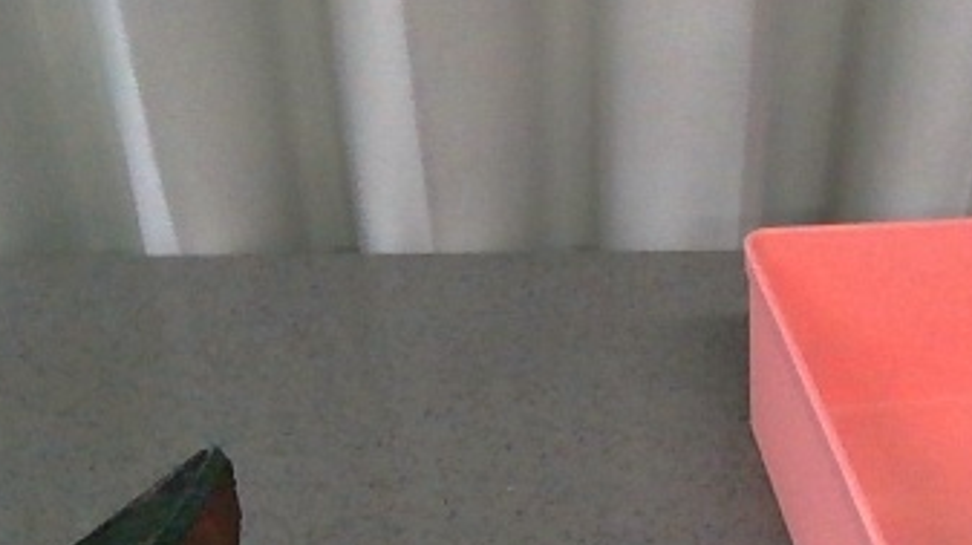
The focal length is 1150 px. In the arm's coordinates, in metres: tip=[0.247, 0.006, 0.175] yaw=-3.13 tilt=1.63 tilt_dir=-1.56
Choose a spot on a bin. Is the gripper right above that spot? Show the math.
Bin: at (832, 477)
Going straight down, the gripper lands: below the picture
Offset right in the picture: about 0.069 m
Offset up in the picture: about 0.247 m
Picture right, in the arm's axes = (cos(yaw), sin(yaw)) = (cos(-3.13), sin(-3.13)) = (-1.000, -0.012)
Picture up, in the arm's axes = (-sin(yaw), cos(yaw)) = (0.012, -1.000)
Move = offset right * picture right + offset up * picture up = 0.069 * (-1.000, -0.012) + 0.247 * (0.012, -1.000) = (-0.066, -0.248) m
Target = tip + move = (0.247, 0.006) + (-0.066, -0.248) = (0.181, -0.242) m
Distance to move = sqrt((-0.066)^2 + (-0.248)^2) = 0.257 m
Lined up (within 0.02 m)? 0.257 >= 0.02, so no
